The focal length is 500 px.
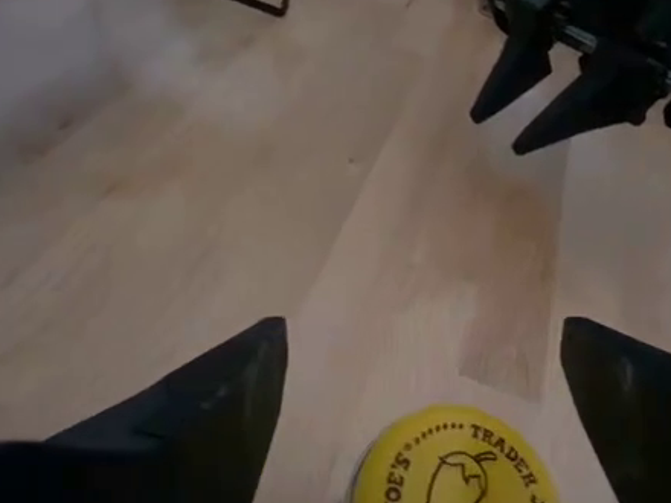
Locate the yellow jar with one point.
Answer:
[452, 468]

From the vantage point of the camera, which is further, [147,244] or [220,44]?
[220,44]

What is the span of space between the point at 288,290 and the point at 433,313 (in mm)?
78

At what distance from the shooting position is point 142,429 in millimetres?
63

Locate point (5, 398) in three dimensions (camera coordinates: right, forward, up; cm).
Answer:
(-13.6, 21.6, -6.1)

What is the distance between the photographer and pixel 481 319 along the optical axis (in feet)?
0.864

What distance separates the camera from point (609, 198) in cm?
33.6

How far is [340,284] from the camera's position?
26.8cm

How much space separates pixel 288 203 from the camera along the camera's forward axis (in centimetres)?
29.9

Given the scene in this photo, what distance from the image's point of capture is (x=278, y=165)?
31.7 centimetres

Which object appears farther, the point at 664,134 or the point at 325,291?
the point at 664,134

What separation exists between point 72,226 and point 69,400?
9.7 centimetres

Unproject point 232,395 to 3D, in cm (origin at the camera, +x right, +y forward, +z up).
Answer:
(-1.6, 7.8, -2.2)

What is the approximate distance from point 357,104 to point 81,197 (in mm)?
192

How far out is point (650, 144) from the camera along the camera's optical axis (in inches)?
15.06

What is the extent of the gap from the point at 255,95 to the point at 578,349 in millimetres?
311

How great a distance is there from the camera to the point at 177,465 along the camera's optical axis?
0.206 ft

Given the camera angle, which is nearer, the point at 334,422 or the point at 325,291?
the point at 334,422
